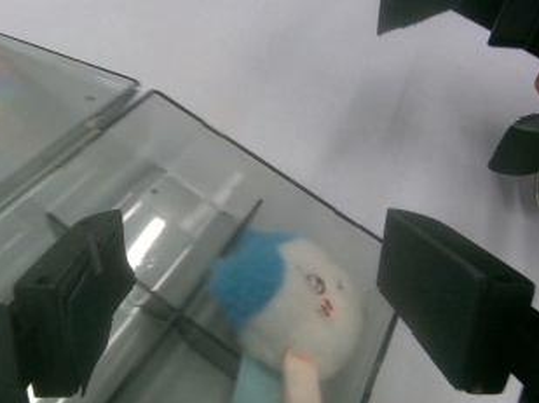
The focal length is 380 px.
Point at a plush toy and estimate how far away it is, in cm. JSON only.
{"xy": [281, 288], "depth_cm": 11.9}
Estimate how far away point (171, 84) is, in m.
0.218
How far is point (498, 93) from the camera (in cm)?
30.0
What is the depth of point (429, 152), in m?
0.241
